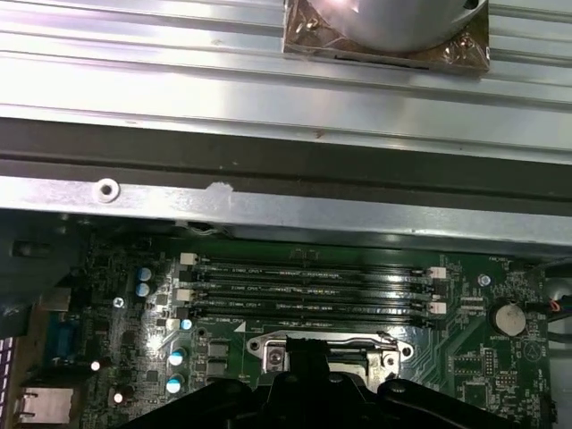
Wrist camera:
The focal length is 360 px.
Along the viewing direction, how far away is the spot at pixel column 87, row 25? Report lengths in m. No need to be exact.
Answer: Depth: 0.25 meters.
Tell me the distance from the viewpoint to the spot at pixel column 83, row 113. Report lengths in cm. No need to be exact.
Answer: Roughly 24 centimeters.
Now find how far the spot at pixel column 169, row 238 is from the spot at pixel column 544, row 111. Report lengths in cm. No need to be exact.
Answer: approx 30 centimeters
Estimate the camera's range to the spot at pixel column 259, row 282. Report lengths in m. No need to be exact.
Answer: That's 0.22 meters.
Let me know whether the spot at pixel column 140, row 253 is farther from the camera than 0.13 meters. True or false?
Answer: true
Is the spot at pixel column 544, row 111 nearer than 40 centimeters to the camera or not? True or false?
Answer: true
